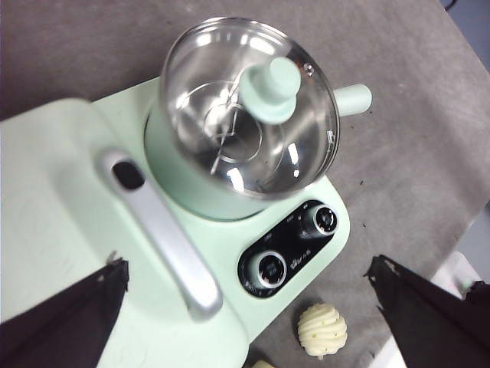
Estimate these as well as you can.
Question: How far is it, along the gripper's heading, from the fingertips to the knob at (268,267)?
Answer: 16.7 cm

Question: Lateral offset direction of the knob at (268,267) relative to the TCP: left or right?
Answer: right

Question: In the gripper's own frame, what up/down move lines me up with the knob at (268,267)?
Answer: 11.3 cm down

